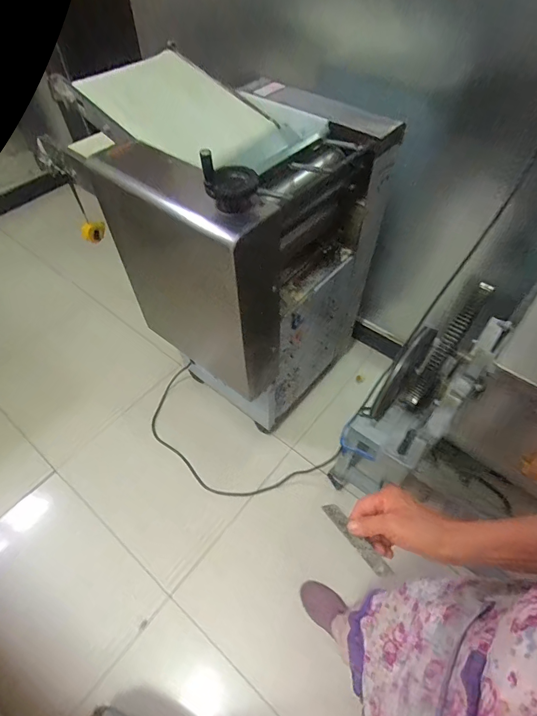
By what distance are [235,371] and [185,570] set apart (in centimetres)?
66.2

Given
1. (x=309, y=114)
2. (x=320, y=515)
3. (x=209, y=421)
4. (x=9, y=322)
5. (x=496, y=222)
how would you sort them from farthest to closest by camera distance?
(x=9, y=322)
(x=209, y=421)
(x=320, y=515)
(x=496, y=222)
(x=309, y=114)

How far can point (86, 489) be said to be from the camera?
1.366m

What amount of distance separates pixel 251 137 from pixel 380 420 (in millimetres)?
844

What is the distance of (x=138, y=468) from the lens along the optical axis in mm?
1410

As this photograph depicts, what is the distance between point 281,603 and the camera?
1126mm

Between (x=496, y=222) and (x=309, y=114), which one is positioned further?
(x=496, y=222)

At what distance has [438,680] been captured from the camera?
1.428ft

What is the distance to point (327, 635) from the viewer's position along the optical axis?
106.9 centimetres

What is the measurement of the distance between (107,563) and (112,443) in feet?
1.486

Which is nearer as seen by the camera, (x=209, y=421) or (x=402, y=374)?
(x=402, y=374)

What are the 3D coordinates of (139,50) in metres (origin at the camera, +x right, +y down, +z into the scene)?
(-0.566, -1.348, 1.687)

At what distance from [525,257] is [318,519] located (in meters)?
1.075

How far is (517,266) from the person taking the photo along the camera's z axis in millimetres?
1276

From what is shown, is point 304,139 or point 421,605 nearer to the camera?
point 421,605

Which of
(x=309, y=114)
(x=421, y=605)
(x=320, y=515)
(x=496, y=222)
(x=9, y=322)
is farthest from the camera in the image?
(x=9, y=322)

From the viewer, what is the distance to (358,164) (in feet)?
3.141

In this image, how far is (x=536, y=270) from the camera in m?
1.279

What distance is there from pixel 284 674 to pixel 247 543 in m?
0.342

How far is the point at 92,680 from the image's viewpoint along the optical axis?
1.026 metres

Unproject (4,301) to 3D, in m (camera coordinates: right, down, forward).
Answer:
(-1.390, -0.298, 2.022)

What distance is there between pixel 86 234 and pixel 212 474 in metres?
1.002

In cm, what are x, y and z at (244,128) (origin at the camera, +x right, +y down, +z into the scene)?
(-6.6, -61.9, 103.7)
